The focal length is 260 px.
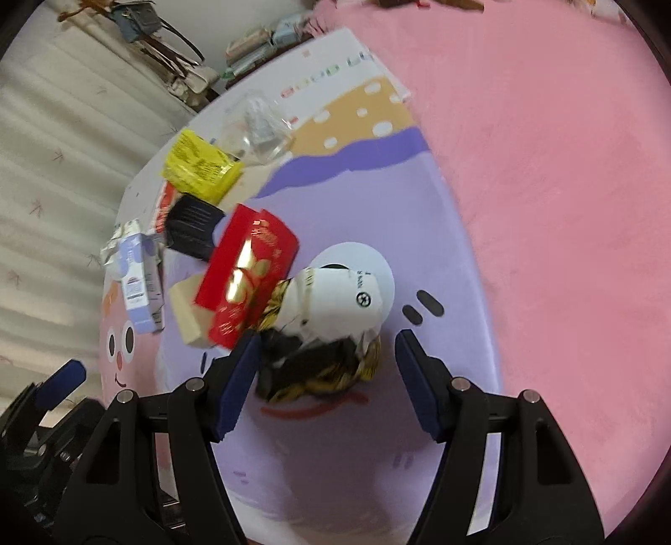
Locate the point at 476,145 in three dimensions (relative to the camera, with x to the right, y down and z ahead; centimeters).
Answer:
(12.0, -9.8, 17.1)

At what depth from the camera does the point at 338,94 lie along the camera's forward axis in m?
0.231

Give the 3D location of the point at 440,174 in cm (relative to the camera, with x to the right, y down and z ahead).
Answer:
(7.6, -6.3, 15.9)

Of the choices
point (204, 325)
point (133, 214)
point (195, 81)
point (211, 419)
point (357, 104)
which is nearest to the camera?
point (211, 419)

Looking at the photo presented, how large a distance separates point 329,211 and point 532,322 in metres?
0.162

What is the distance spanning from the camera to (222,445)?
17.8 centimetres

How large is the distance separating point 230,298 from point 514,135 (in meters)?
0.253

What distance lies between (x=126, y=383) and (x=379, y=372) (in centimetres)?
40.6

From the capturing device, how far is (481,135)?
0.172 meters

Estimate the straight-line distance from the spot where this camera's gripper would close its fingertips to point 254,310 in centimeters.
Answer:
5.5

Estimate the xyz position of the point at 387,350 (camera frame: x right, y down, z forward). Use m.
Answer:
(0.034, 0.050, 0.144)

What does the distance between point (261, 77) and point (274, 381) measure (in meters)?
0.441

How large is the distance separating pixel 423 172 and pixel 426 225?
0.041 meters

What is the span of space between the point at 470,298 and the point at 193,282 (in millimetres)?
196

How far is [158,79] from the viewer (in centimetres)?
71.9

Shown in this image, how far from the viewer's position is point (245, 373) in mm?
91

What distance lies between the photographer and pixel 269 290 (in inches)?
6.33

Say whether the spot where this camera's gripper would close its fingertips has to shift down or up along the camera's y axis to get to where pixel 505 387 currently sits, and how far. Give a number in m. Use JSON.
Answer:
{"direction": "down", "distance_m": 0.037}

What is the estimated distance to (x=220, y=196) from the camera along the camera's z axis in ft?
0.820

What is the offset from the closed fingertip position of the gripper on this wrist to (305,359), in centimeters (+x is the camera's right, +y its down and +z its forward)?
(-1.2, 0.3, -2.5)

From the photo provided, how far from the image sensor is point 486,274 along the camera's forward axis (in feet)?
0.467

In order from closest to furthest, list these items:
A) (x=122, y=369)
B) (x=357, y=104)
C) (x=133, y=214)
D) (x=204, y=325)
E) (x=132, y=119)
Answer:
(x=204, y=325)
(x=357, y=104)
(x=122, y=369)
(x=133, y=214)
(x=132, y=119)

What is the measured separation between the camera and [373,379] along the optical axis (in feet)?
0.467

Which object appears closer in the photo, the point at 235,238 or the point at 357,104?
the point at 235,238

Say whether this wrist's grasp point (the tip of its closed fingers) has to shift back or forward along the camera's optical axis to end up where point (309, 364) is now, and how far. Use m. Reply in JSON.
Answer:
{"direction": "back", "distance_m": 0.025}

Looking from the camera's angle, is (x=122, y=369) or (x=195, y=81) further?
(x=195, y=81)

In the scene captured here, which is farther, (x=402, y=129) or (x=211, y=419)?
(x=402, y=129)
